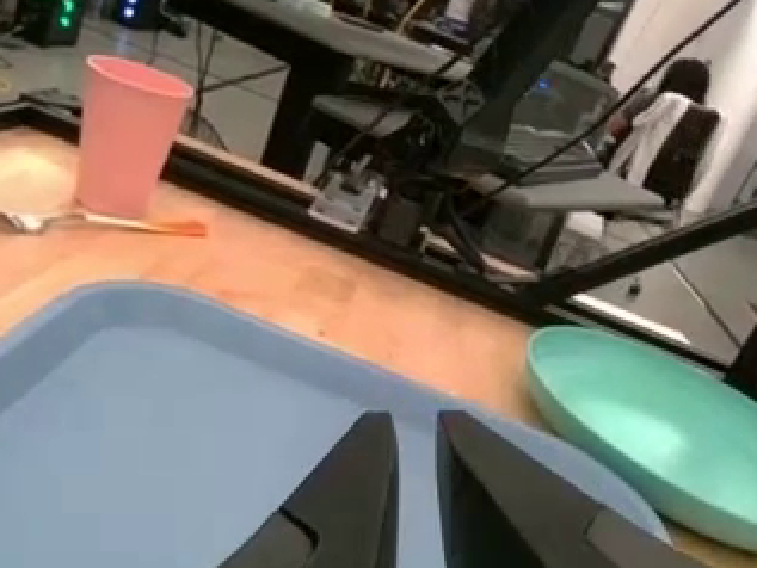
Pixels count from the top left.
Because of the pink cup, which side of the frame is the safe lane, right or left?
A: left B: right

B

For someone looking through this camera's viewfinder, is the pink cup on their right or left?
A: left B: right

A

